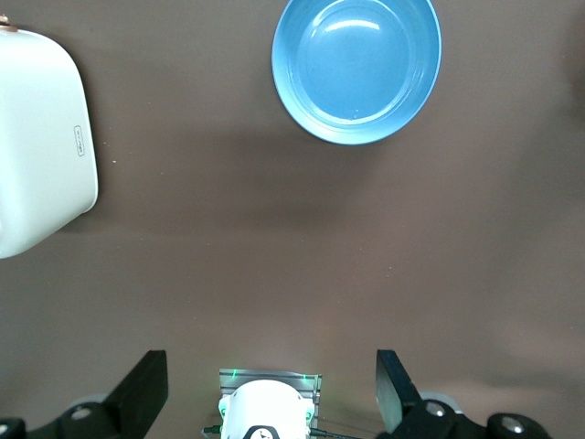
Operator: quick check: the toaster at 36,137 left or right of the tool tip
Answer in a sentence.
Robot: Relative to my fingers, the toaster at 36,137 is on my left.
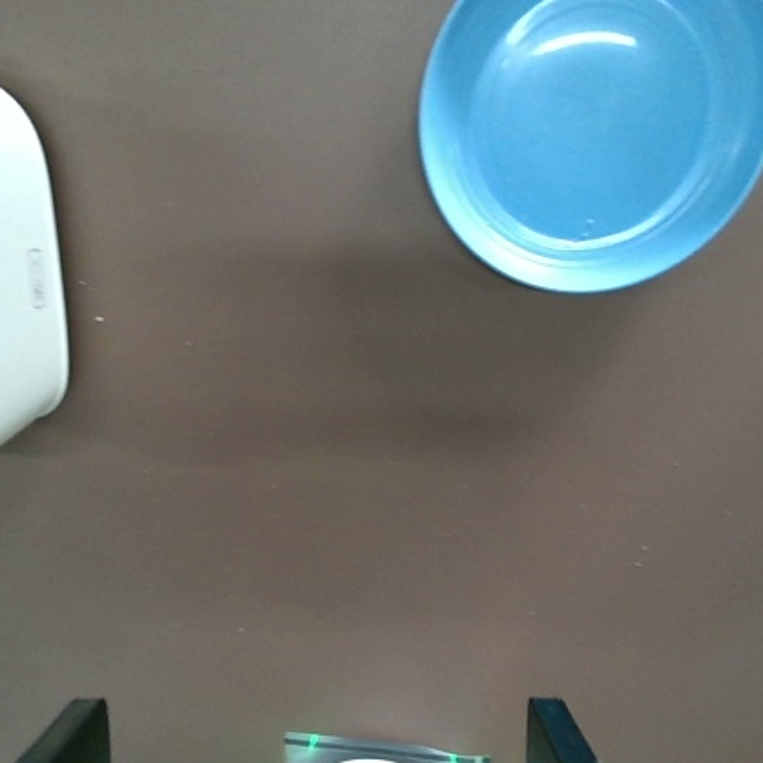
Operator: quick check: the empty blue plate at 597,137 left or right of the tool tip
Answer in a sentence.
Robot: Relative to my fingers, the empty blue plate at 597,137 is on my right.
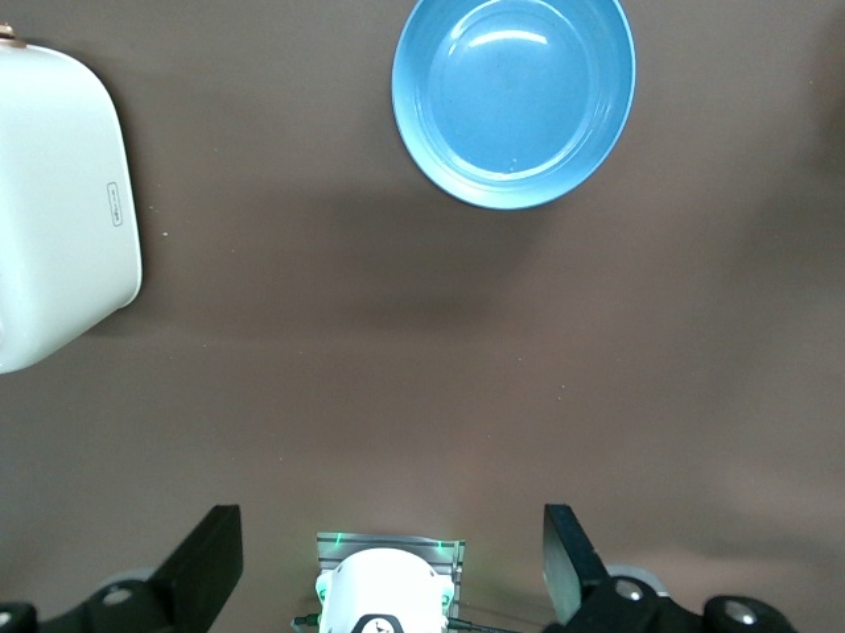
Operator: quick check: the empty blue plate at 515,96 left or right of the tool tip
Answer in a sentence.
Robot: Relative to my fingers, the empty blue plate at 515,96 is on my right.
